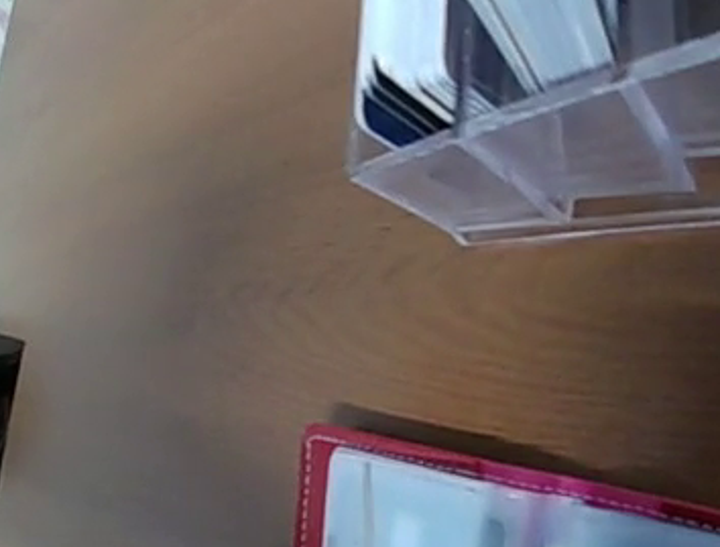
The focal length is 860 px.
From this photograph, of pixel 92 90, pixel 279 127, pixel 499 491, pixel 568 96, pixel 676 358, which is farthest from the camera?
pixel 92 90

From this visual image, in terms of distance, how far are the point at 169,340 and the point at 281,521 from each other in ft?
0.30

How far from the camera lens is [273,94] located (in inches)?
10.46

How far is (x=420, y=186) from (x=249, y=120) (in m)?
0.14

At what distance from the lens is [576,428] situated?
0.16 metres

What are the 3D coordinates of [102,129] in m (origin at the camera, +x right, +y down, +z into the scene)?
(-0.119, -0.069, 0.382)

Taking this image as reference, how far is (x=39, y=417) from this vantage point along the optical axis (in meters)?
0.40

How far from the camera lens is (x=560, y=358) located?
0.548 feet

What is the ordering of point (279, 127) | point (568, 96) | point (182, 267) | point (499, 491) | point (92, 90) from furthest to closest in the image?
1. point (92, 90)
2. point (182, 267)
3. point (279, 127)
4. point (499, 491)
5. point (568, 96)

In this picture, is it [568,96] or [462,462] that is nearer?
[568,96]

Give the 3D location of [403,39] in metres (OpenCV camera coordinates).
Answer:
(0.006, -0.036, 0.127)

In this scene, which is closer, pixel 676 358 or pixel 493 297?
pixel 676 358

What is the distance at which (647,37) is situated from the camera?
95 mm

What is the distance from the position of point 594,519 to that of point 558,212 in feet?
0.19

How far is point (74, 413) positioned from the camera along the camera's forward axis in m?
0.36

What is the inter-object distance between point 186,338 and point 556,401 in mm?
156

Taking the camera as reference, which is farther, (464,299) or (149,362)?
(149,362)

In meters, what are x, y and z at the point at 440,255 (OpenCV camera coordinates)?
(0.018, -0.004, 0.198)

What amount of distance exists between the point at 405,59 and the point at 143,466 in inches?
8.74

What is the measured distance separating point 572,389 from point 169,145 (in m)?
0.21

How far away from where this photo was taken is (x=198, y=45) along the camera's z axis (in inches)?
12.43

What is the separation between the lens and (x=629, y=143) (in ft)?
0.41

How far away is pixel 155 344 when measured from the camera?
0.31 m
